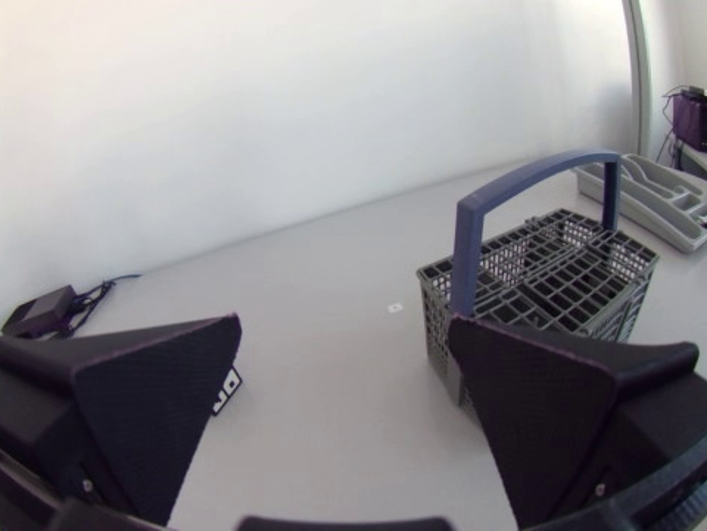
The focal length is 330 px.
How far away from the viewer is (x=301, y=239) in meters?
0.685

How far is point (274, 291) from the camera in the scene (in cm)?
53.9

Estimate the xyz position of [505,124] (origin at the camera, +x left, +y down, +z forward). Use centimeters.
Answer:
(-43.3, -38.7, 81.0)

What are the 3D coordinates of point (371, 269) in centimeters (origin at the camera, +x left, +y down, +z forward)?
(-3.0, 0.6, 54.1)

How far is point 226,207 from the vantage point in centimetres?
70.4

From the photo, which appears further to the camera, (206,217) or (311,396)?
(206,217)

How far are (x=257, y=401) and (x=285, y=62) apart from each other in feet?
2.066

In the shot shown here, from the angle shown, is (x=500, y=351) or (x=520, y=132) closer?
(x=500, y=351)

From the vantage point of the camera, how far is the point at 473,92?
0.741 meters

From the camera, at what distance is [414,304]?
1.466 ft

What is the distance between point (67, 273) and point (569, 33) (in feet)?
5.441

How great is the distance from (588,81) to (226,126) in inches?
45.95

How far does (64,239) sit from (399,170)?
34.37 inches

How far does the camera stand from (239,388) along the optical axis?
14.54 inches

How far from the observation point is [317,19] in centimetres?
56.6

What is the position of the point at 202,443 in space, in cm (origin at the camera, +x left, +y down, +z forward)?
(16.2, 19.8, 30.3)

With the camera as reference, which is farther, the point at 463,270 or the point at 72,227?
the point at 72,227

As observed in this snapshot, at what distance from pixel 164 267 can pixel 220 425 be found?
0.512 m

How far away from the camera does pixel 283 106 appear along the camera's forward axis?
0.640m

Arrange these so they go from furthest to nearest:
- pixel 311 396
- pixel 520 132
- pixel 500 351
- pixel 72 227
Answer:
pixel 520 132 → pixel 72 227 → pixel 311 396 → pixel 500 351

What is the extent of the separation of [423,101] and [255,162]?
42.1cm

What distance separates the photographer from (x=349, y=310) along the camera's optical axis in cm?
46.5

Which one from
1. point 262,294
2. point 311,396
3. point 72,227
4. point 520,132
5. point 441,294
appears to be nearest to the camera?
point 441,294
